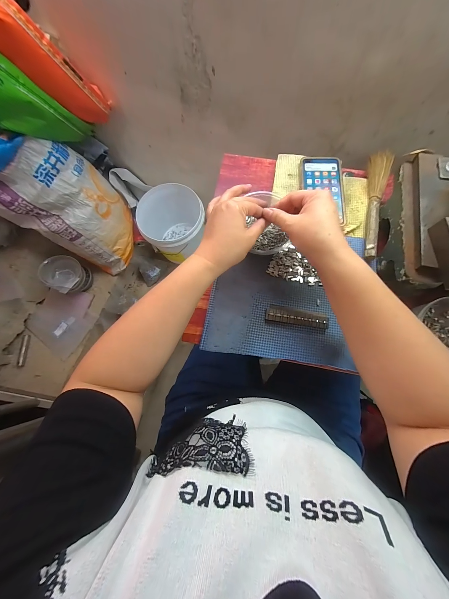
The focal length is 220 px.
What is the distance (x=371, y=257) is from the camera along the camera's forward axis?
37.1 cm

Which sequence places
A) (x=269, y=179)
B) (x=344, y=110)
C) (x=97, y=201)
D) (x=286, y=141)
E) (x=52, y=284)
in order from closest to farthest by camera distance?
(x=269, y=179)
(x=344, y=110)
(x=286, y=141)
(x=97, y=201)
(x=52, y=284)

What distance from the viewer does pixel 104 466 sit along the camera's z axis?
0.191 meters

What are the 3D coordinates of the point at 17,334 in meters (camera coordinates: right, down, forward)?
(-0.831, 0.140, 0.873)

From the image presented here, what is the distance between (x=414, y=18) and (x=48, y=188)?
86.1 cm

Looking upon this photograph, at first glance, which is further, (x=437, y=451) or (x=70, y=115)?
(x=70, y=115)

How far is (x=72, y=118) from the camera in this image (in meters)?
0.603

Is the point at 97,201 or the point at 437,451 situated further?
the point at 97,201

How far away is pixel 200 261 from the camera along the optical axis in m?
0.277

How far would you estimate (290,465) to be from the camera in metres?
0.211

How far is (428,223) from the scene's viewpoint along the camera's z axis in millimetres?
309

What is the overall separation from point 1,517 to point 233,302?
313 mm

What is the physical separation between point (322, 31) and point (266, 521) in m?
0.712

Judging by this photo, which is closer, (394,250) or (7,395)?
(394,250)

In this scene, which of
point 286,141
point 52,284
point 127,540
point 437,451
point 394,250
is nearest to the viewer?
point 127,540

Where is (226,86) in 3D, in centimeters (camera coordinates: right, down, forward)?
(0.4, -50.9, 52.1)

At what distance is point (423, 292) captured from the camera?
358 mm

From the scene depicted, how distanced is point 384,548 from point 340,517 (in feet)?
0.092

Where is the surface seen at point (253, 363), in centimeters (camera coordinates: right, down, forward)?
(7.5, 16.6, 56.8)

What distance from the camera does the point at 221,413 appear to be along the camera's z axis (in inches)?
12.01

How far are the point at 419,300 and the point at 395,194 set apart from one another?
17.9 cm

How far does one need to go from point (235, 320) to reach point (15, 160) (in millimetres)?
717

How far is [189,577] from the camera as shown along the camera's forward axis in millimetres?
139
